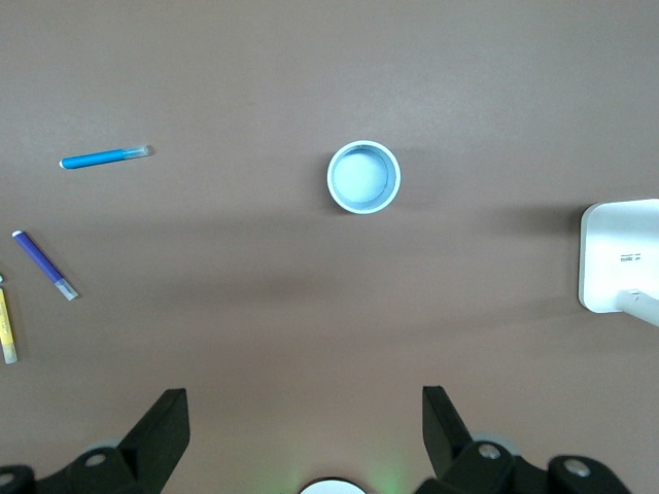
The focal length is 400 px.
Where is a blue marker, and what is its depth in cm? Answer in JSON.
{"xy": [117, 154], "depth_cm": 58.4}
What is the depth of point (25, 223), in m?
0.618
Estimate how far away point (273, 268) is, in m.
0.623
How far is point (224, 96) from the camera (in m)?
0.567
